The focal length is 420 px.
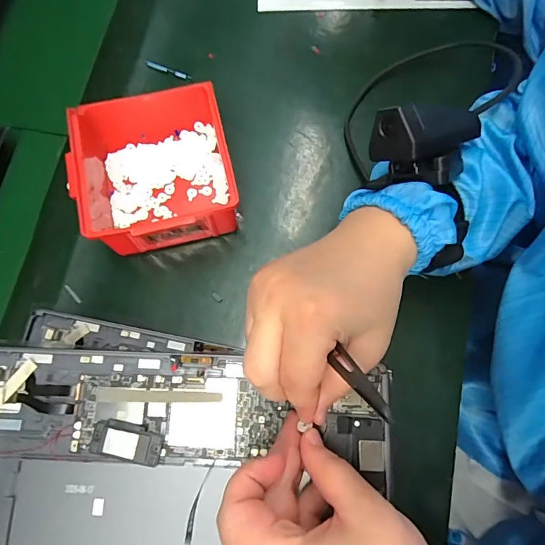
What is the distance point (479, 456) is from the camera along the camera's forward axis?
1.197ft

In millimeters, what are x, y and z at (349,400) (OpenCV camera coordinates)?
(46, 77, 250)

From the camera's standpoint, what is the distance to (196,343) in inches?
11.77

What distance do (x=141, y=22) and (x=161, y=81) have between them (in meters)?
0.075

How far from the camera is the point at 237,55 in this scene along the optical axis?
0.424m

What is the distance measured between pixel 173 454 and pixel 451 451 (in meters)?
0.220

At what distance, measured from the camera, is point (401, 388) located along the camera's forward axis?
1.081 feet

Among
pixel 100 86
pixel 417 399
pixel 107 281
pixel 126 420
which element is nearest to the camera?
pixel 126 420

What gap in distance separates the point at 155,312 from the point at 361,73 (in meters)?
0.310

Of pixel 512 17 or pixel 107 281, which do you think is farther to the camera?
pixel 512 17

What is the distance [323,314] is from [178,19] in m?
0.390

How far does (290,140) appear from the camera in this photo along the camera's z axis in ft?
1.307

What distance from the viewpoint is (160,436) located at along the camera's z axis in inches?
9.59

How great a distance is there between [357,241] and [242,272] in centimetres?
15.5

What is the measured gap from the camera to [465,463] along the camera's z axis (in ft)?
1.221

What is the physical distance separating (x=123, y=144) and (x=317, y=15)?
9.39 inches

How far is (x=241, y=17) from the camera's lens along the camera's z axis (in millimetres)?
433

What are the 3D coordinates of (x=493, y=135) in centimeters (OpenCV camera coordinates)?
(14.9, -9.3, 28.1)

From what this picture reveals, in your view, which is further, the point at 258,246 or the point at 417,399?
the point at 258,246

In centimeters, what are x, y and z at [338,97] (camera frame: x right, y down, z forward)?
(6.5, -17.3, 41.3)

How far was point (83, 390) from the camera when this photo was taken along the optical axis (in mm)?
250

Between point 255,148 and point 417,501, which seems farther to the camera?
point 255,148

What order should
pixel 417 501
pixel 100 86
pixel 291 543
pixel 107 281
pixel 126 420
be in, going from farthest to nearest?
pixel 100 86 → pixel 107 281 → pixel 417 501 → pixel 126 420 → pixel 291 543
